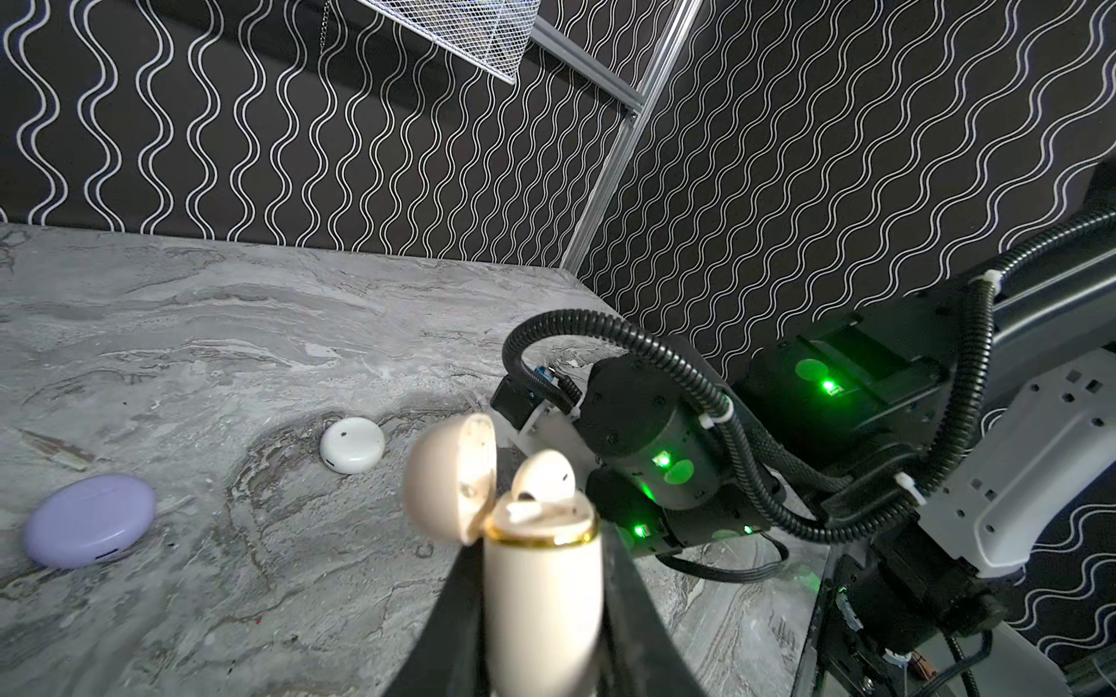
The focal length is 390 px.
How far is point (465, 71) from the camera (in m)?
0.632
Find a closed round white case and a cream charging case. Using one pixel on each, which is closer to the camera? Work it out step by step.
Closed round white case: pixel (353, 445), depth ≈ 32.2 cm
Cream charging case: pixel (544, 596), depth ≈ 6.3 cm
Compare the depths: 6.3 < 32.2
Answer: cream charging case
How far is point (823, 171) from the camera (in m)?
0.675
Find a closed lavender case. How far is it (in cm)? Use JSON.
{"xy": [88, 521], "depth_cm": 21.7}
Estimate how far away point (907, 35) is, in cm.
59.6
